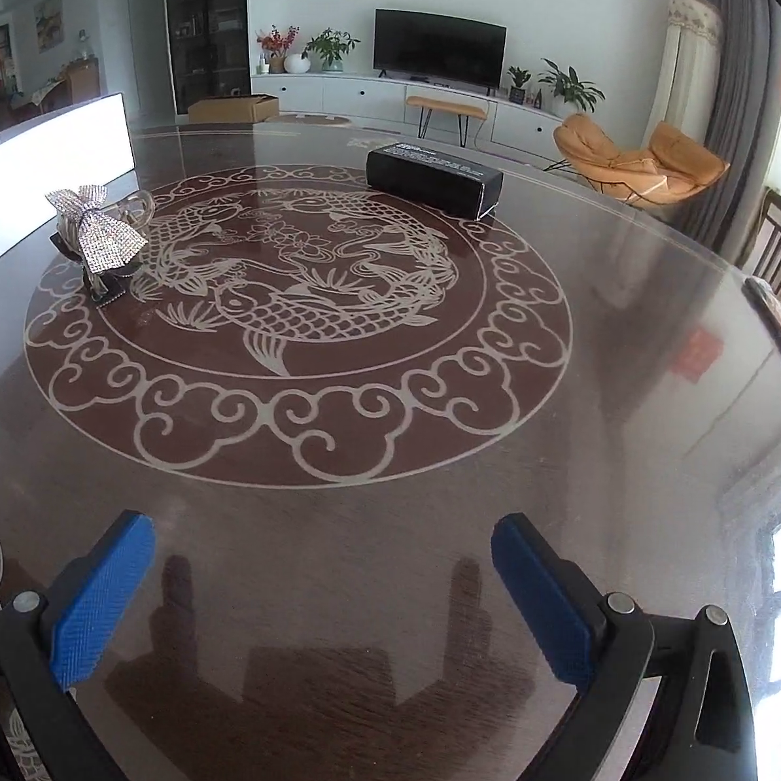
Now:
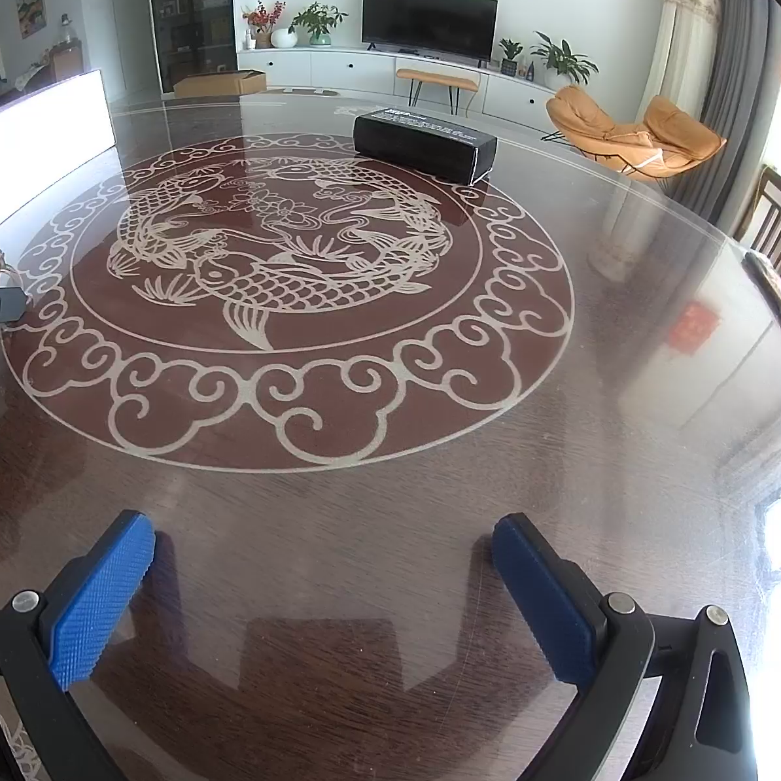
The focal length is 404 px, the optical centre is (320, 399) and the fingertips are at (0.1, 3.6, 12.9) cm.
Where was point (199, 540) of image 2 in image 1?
[218, 549]
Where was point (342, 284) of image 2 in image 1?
[355, 316]
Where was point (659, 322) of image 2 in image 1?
[663, 350]
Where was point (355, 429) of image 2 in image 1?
[365, 450]
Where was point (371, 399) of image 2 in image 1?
[381, 423]
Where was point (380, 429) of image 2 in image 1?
[388, 451]
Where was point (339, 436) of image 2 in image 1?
[351, 457]
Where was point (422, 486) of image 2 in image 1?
[427, 504]
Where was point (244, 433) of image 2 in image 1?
[262, 452]
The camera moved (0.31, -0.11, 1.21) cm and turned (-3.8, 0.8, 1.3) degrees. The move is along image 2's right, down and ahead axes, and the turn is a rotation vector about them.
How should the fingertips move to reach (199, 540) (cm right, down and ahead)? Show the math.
Same point in image 1: (218, 549)
Lens distortion: too large to triangulate
Estimated depth ≈ 11.2 cm
Right of the camera ≈ -3.6 cm
Down from the camera ≈ 4.2 cm
Offset = (right, down, depth) - fingertips = (-3.6, 4.2, 11.2) - (0.1, 3.6, 12.9) = (-3.7, 0.6, -1.7) cm
Would closing now pinch that exact spot? maybe
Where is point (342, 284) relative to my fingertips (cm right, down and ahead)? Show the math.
Same point in image 1: (355, 316)
Lens distortion: small
Corrected for the turn = (355, 316) rotated by (3.8, -0.8, -1.3) degrees = (348, 287)
Shift in x = 348 - 342 = 6 px, too small to triangulate
Estimated depth ≈ 17.9 cm
Right of the camera = (x - centre x) * depth / focal length = (342 - 320) * 17.9 / 404 = 1.0 cm
Down from the camera = (y - centre y) * depth / focal length = (284 - 399) * 17.9 / 404 = -5.1 cm
Offset = (right, down, depth) - fingertips = (1.0, -5.1, 17.9) - (0.1, 3.6, 12.9) = (0.9, -8.7, 5.0) cm
Would closing now pinch that exact spot? no
